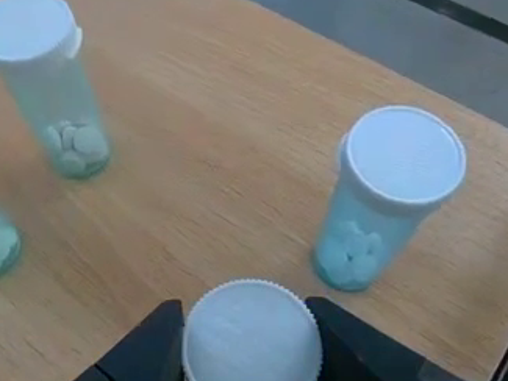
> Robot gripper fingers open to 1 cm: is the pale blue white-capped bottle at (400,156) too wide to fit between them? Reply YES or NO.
YES.
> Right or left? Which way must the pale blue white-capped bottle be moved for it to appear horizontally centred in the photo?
left
